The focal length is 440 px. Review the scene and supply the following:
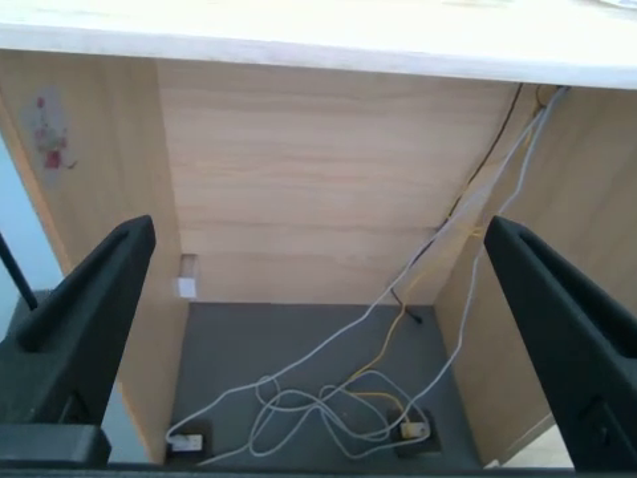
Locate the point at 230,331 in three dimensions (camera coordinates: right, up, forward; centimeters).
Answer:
(-24.7, -25.9, 119.2)

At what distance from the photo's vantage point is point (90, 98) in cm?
49.8

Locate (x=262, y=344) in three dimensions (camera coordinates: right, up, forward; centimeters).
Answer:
(-15.6, -29.2, 118.0)

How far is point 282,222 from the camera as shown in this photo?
1.062 meters

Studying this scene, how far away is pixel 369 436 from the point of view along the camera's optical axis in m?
1.063

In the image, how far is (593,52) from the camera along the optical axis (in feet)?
1.136

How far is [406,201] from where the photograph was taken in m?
1.048

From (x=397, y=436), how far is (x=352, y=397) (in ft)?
0.457

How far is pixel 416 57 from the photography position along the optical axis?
32.1cm

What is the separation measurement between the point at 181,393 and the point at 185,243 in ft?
1.232

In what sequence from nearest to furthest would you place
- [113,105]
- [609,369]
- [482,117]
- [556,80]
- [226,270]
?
[609,369] < [556,80] < [113,105] < [482,117] < [226,270]

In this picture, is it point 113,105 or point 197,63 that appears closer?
point 113,105

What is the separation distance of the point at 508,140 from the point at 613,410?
946 mm

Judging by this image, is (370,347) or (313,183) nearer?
(313,183)

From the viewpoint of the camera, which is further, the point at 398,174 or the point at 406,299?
the point at 406,299

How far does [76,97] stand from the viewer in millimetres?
462

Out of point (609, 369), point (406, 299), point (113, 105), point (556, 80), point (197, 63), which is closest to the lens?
point (609, 369)

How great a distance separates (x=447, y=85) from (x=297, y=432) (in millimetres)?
843

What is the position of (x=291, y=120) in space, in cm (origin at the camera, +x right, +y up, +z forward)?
(-5.6, 23.6, 87.6)

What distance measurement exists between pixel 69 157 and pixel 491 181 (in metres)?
0.861

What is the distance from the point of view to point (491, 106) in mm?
894

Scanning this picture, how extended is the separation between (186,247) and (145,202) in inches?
14.32

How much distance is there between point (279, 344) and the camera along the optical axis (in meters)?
1.187
